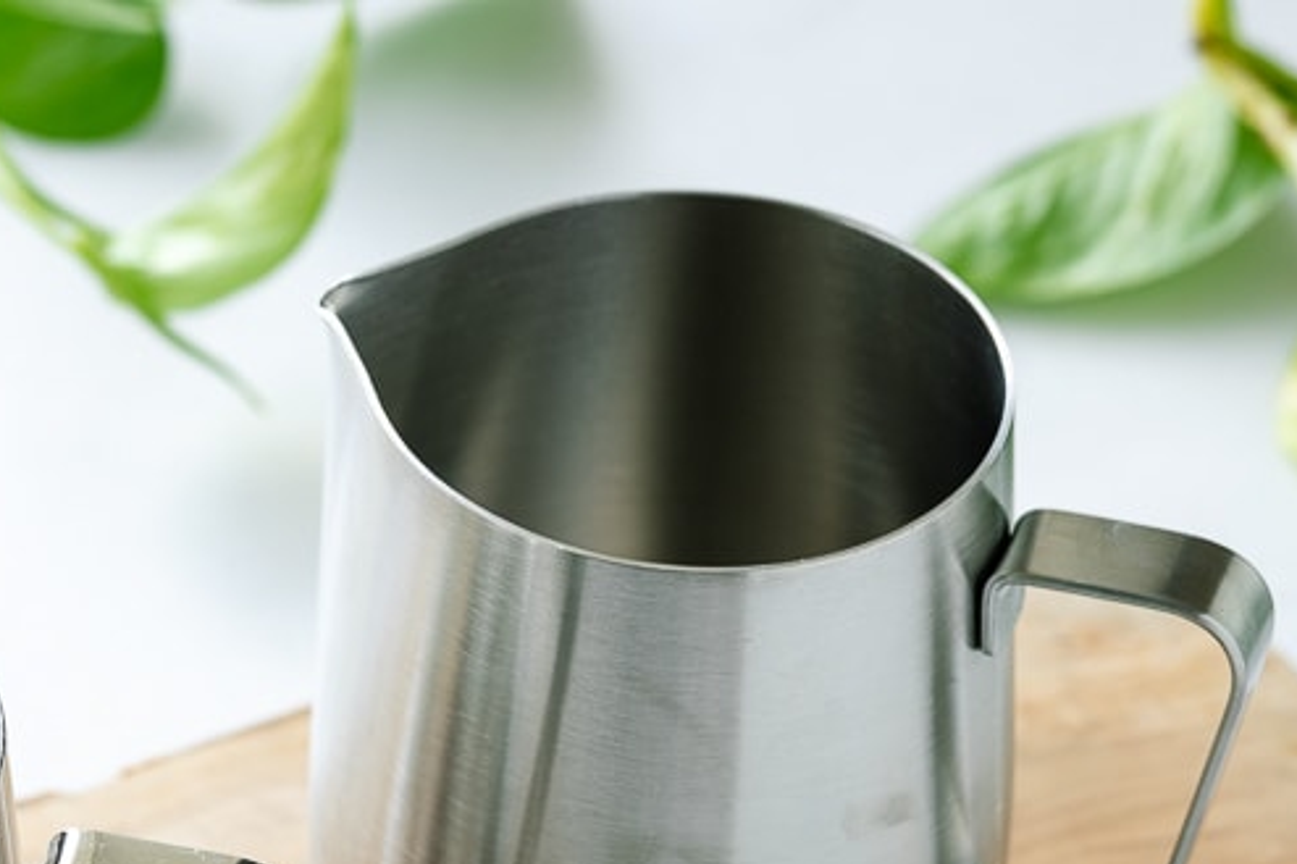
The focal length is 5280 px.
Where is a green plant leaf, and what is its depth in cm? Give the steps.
Pixel: (1111, 203)
Edge pixels: (941, 258), (1272, 153)
Size in pixels = √((1272 - 941)² + (258 - 153)²) = 347 px
True size ≈ 6.1 cm
Distance from the camera = focal length · true size / size in pixels = 5280 · 6.1 / 347 = 92.8 cm
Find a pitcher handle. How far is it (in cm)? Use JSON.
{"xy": [1172, 594], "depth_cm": 67.3}
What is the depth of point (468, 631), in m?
0.673
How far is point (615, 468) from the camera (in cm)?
77.2
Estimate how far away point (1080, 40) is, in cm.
101.2
